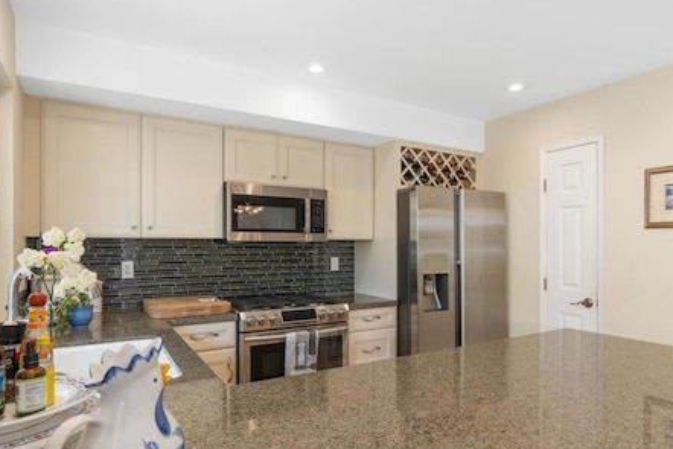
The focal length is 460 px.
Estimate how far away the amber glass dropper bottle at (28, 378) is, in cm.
68.4
